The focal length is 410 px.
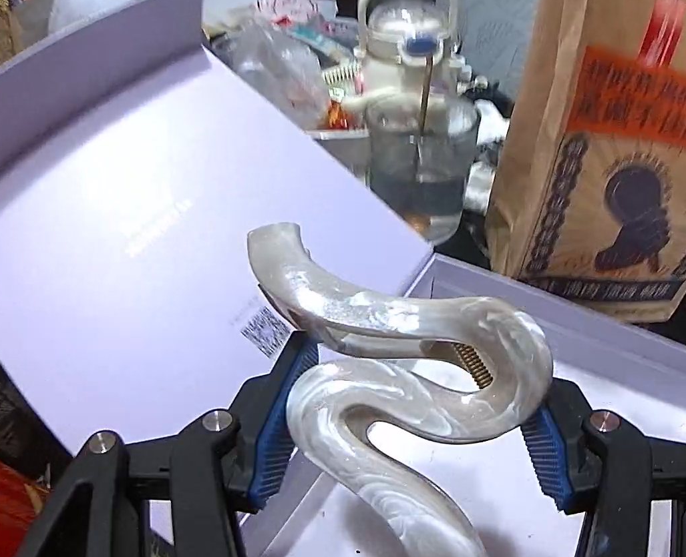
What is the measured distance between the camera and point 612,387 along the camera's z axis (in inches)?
8.87

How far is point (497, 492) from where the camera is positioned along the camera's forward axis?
0.654 feet

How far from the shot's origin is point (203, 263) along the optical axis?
0.195 meters

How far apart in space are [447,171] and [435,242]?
0.060 meters

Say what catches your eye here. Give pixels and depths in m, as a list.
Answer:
- box lid [95,211]: 0.182 m
- brown paper bag [642,157]: 0.164 m
- white kettle [409,51]: 0.300 m
- open lilac box [642,351]: 0.199 m

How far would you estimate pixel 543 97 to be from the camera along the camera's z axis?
18.4 cm

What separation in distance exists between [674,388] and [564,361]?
8.3 centimetres

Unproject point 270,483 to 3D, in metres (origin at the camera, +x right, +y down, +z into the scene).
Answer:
(-0.016, 0.043, 0.077)

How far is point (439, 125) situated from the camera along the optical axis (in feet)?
1.021

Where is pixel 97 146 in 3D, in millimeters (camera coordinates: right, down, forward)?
(-141, -68, 193)

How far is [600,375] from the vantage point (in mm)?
230

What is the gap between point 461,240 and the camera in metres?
0.333

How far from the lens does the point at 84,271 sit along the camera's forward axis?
171mm

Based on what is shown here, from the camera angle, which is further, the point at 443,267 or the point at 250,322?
the point at 443,267

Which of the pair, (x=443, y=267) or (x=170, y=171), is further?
(x=443, y=267)

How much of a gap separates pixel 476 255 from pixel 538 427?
253 mm

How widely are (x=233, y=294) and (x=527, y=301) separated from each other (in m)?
0.167

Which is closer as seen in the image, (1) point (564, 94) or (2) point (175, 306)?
(1) point (564, 94)
